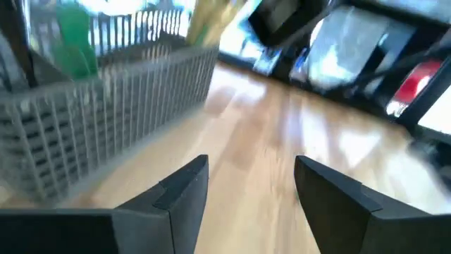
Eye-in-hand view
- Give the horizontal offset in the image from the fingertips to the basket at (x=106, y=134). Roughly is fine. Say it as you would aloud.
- Left: fourteen centimetres
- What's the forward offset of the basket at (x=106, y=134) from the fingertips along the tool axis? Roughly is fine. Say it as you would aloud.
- Fourteen centimetres
